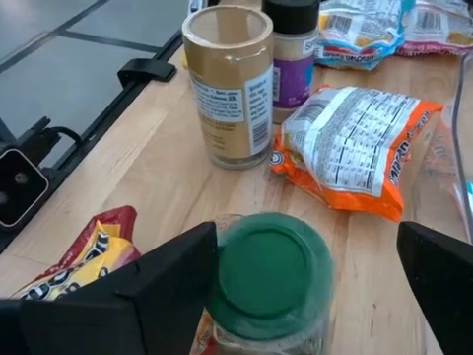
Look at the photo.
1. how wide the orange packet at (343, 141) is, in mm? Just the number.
100
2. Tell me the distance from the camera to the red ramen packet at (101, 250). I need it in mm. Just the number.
179
